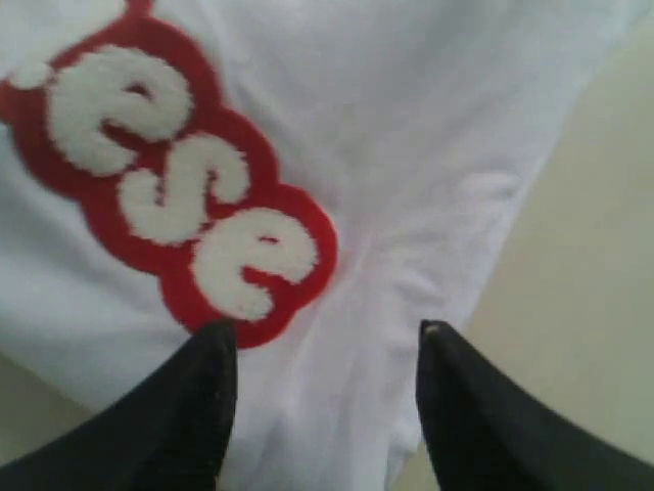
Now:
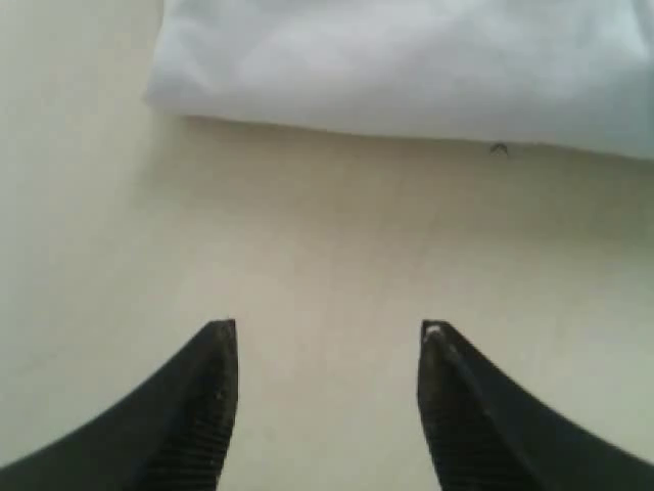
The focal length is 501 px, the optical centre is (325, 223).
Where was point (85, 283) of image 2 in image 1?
out of view
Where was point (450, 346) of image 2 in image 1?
on the gripper
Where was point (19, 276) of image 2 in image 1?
out of view
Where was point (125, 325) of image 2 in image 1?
out of view
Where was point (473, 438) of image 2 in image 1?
on the gripper
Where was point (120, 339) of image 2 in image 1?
out of view
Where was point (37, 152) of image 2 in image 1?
out of view
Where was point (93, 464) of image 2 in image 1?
on the gripper
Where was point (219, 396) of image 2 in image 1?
on the gripper
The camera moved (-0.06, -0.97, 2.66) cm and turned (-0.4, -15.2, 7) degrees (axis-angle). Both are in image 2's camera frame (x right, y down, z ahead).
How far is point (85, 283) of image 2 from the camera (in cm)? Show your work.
Match in image 1: out of view, so can't triangulate
Depth by eye ≈ 20.7 cm
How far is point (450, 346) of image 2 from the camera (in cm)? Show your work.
Match in image 1: it moves with the camera, so can't triangulate
Depth by eye ≈ 10.1 cm
